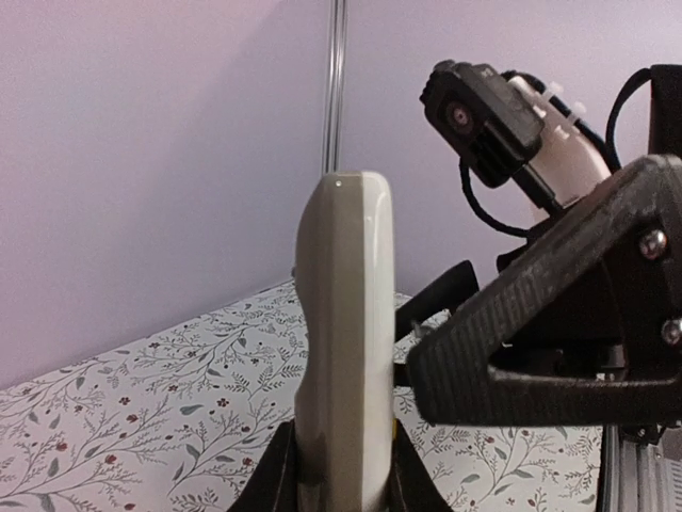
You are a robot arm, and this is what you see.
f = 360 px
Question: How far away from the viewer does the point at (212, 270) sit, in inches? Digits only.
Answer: 27.2

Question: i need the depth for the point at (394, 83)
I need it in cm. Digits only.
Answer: 77.8

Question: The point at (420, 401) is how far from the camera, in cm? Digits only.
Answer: 6.2

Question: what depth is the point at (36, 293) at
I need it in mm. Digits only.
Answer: 411

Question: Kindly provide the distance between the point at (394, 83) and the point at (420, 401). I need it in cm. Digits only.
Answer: 83.6

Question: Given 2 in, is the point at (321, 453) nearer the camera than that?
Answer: no

